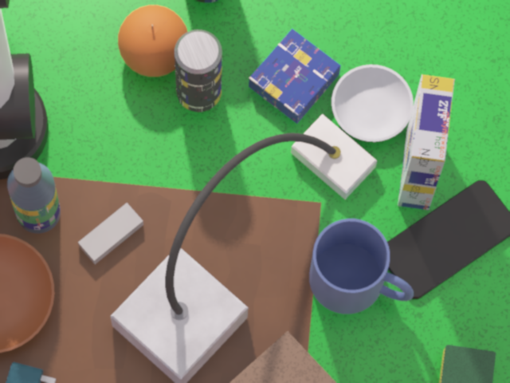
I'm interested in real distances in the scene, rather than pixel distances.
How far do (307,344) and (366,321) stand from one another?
0.073 m

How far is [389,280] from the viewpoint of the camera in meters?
2.337

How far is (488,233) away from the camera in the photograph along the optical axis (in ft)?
7.984

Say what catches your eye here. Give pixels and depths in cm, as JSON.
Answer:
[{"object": "box", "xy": [425, 142], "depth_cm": 228.2}, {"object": "phone", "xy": [449, 238], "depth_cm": 243.1}]

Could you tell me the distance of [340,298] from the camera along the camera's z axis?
234.9 centimetres

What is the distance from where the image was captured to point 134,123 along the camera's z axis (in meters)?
2.475

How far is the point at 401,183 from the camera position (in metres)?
2.439

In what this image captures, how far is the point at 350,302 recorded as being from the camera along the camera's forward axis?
7.745 feet

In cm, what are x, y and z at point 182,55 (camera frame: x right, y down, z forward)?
(-8.1, -15.1, 235.8)

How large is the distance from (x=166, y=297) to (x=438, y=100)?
36.4 centimetres

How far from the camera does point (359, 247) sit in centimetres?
242.9

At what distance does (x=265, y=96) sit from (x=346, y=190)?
151 millimetres

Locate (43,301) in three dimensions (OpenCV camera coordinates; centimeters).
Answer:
(-23.9, 12.4, 239.1)

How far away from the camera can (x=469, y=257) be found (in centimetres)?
242.4

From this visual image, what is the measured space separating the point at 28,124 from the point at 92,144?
5.81 inches
